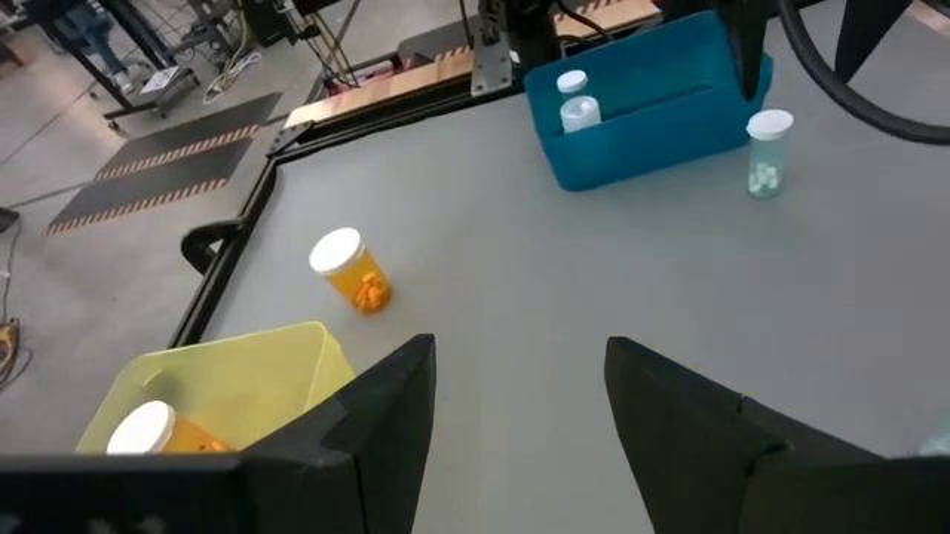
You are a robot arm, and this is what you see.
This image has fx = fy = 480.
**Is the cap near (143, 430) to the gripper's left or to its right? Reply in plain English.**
Relative to the end effector, the cap near (143, 430) falls on the left.

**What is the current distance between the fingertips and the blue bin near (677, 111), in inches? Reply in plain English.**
The Euclidean distance from the gripper fingertips to the blue bin near (677, 111) is 13.5 in.

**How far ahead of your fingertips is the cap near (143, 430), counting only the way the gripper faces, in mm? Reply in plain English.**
Projected onto the approach axis, the distance from the fingertips to the cap near (143, 430) comes to 183 mm.

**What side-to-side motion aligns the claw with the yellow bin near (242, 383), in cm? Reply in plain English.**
Measured sideways from the fingers, the position of the yellow bin near (242, 383) is 21.3 cm to the left.

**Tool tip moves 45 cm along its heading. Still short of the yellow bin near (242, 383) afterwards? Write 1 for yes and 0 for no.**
0

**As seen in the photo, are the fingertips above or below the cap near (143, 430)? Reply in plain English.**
The fingertips appear above the cap near (143, 430) in the photo.

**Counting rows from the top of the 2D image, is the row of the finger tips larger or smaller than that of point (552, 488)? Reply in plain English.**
The row number is smaller for the finger tips.

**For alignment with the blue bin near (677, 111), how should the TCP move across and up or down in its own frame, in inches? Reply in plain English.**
To center the blue bin near (677, 111) on the tool axis, the gripper moves 5.8 in to the right and 1.8 in up.

